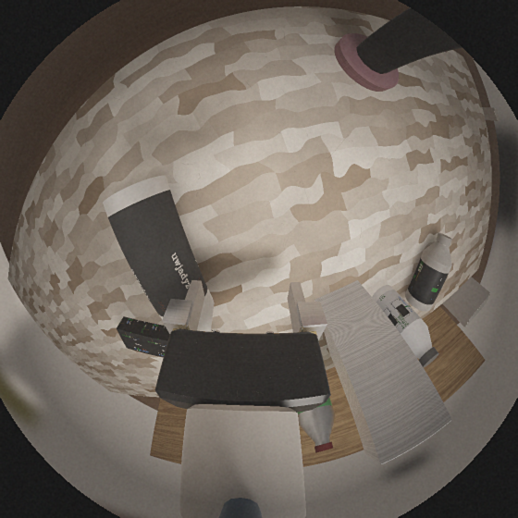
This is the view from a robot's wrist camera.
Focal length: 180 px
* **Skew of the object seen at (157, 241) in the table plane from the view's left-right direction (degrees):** 77°
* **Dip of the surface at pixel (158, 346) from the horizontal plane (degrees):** 0°
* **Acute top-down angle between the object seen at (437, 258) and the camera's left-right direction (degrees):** 88°
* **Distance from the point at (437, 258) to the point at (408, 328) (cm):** 12.5 centimeters
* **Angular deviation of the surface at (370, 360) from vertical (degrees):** 0°
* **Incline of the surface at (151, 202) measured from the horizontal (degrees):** 51°
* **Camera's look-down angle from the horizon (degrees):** 63°
